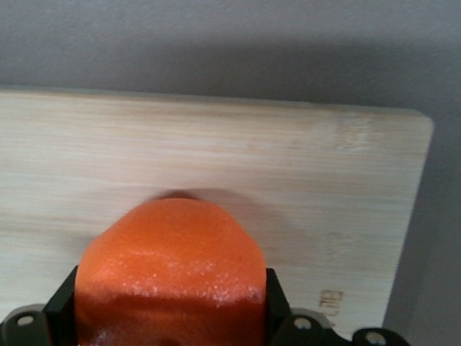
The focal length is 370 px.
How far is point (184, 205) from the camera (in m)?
0.145
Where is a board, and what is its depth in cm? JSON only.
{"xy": [31, 160], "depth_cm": 16.1}
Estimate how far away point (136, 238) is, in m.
0.128
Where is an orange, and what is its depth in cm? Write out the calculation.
Position in the image: (170, 290)
Edge pixels: (74, 289), (265, 289)
Span in pixels = 265 − 74 = 191 px
Actual span ≈ 6.6 cm
Distance from the camera = focal length × actual span / span in pixels = 370 × 6.6 / 191 = 12.8 cm
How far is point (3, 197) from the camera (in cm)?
16.8
